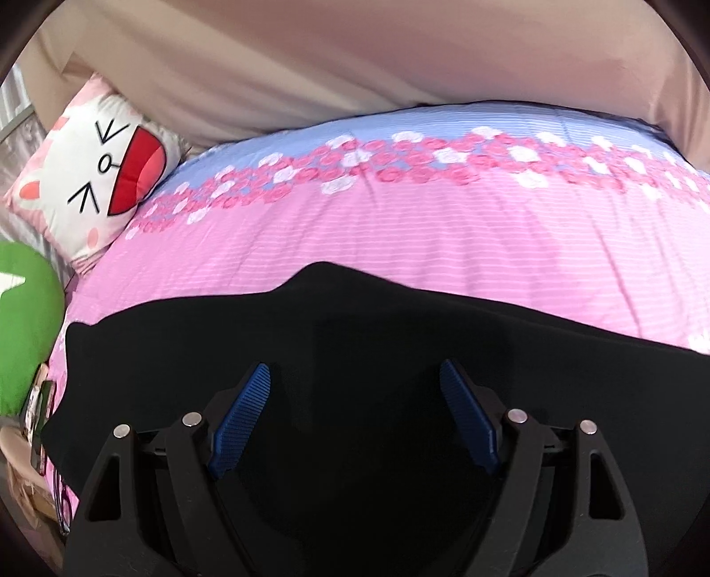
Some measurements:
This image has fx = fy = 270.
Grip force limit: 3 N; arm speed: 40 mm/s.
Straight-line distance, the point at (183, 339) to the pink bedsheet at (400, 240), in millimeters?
163
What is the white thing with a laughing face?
It is a cushion with a cartoon face on it.
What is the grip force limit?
3 N
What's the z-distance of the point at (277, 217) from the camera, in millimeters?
252
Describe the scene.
A black cloth is spread over pink striped bedding with a band of pink and white flowers and a blue edge. A white cushion with a cartoon face and a round green object are on the left, and beige fabric runs along the back. Two dark gripper fingers with blue pads reach in from the bottom.
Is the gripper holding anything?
No clear grip is visible; its open fingers are over the black cloth.
